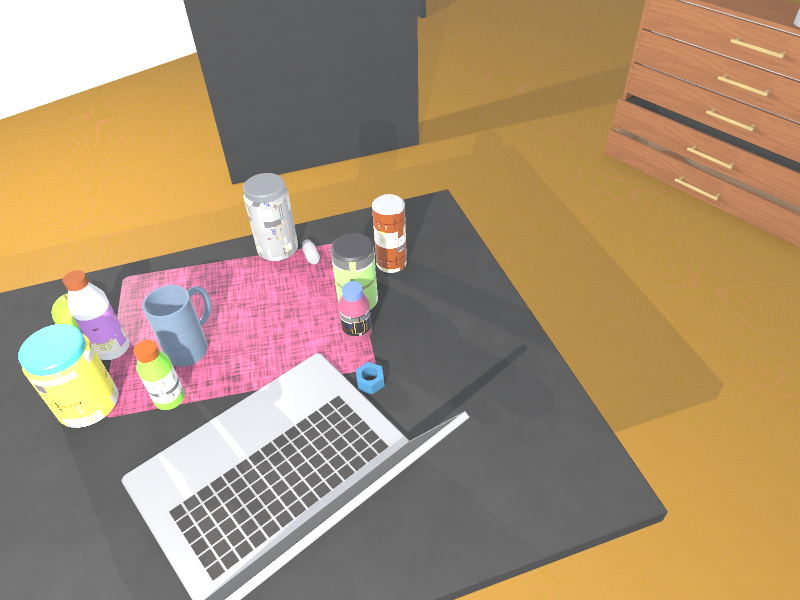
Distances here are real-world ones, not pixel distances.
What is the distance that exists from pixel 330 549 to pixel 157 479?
0.247 m

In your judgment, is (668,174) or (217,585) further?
(668,174)

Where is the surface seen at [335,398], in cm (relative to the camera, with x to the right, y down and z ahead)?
(-9.2, 14.0, 89.2)

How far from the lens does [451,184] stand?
238.4cm

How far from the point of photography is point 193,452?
0.839m

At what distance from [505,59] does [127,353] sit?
265.3 centimetres

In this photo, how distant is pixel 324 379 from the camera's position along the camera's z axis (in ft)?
3.012

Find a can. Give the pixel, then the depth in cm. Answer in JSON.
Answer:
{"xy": [389, 232], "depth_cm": 102.2}

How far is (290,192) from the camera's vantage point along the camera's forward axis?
238.0cm

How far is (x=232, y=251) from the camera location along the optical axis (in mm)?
1145

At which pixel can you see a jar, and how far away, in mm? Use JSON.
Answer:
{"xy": [68, 375], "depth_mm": 812}

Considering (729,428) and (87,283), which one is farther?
(729,428)

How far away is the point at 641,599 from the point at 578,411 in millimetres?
696

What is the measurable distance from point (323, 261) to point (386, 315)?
0.578ft

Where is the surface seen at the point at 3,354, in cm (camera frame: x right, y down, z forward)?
(-62.3, 8.6, 98.8)

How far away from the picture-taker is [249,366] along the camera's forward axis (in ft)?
3.132

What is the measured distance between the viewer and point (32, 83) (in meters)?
2.850

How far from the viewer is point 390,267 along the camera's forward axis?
1.077 m

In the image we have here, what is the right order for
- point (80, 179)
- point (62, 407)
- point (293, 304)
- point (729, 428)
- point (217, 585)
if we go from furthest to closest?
point (80, 179), point (729, 428), point (293, 304), point (62, 407), point (217, 585)
